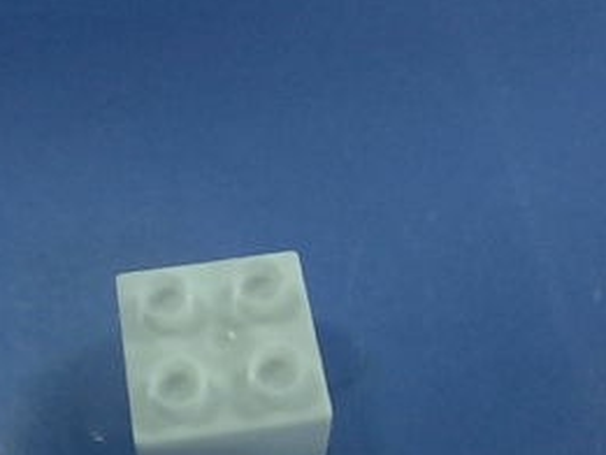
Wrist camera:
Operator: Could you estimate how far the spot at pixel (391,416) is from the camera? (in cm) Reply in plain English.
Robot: I'd estimate 19.3cm.
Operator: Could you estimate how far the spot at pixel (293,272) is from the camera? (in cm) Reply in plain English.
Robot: I'd estimate 18.4cm.
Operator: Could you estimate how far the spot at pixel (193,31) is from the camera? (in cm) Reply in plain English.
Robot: I'd estimate 24.2cm.
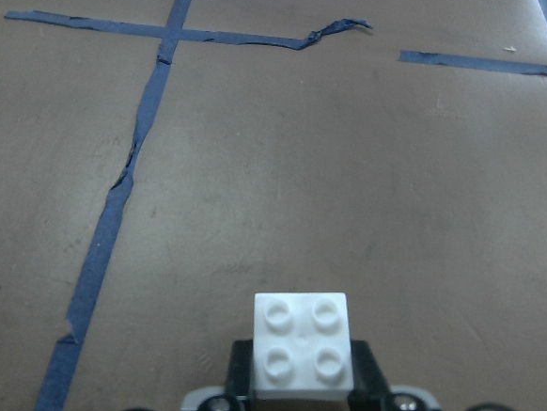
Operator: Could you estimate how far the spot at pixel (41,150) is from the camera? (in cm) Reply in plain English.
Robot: I'd estimate 21.1cm.
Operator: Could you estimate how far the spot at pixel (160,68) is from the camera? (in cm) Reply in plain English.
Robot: I'd estimate 24.6cm.
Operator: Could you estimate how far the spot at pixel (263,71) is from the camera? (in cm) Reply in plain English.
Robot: I'd estimate 24.8cm.
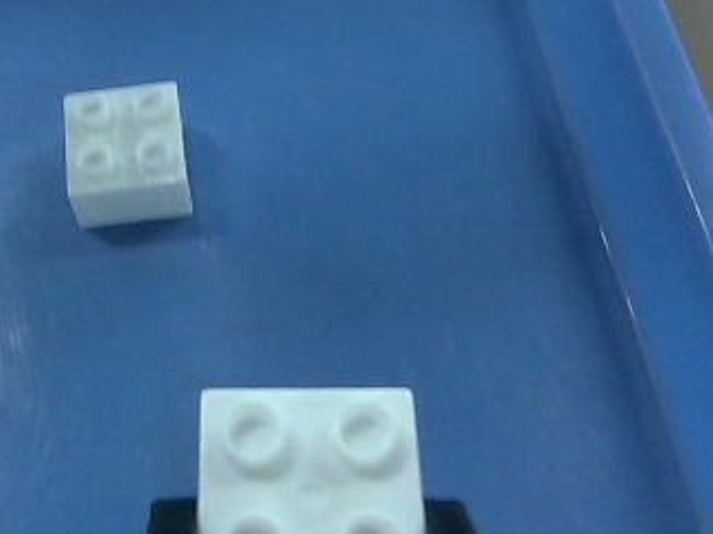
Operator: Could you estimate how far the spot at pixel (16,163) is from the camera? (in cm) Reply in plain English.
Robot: I'd estimate 28.3cm.
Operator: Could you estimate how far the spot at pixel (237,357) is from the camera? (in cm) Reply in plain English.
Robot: I'd estimate 26.2cm.
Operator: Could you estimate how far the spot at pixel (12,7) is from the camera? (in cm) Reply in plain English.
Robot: I'd estimate 30.7cm.
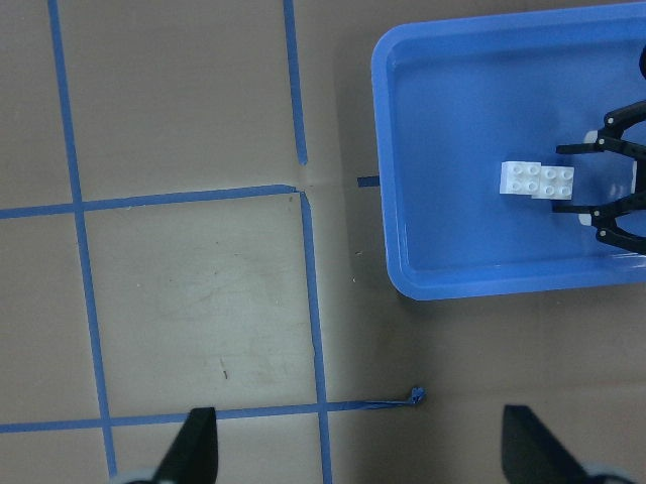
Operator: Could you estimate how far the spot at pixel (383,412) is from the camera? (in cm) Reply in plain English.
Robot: I'd estimate 51.1cm.
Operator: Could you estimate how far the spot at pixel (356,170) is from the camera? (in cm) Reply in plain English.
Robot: I'd estimate 48.6cm.
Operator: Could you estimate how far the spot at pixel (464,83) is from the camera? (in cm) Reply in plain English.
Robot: I'd estimate 47.4cm.
